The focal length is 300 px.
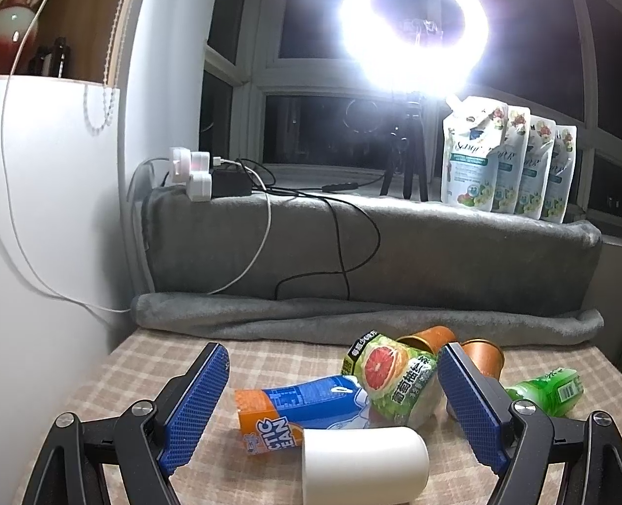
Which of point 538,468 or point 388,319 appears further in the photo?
point 388,319

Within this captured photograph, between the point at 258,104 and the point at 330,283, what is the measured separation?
2.930ft

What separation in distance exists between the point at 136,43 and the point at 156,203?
29.1cm

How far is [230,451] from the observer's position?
0.769ft

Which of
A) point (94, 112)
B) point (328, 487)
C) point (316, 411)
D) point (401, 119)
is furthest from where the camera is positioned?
point (401, 119)

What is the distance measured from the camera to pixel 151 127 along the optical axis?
47.5 centimetres

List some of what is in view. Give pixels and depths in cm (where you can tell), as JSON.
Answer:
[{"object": "grapefruit-print cup", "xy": [393, 380], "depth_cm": 25.4}, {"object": "glaring ring light", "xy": [413, 21]}, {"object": "white cup", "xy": [364, 468], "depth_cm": 16.9}]

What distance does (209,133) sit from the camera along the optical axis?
38.03 inches

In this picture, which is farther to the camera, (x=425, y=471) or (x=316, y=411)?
(x=316, y=411)

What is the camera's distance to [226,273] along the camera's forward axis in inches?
17.58

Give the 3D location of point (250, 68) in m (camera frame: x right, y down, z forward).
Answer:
(-0.237, -0.688, 0.970)

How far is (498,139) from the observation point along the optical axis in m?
0.438

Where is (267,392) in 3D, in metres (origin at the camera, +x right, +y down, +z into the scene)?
(-0.040, 0.122, 0.244)

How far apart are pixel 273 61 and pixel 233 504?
1.223 metres

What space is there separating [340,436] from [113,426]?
0.571ft

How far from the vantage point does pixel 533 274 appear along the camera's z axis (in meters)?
0.399

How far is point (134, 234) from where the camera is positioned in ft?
1.438

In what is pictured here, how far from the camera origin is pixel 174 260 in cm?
44.7
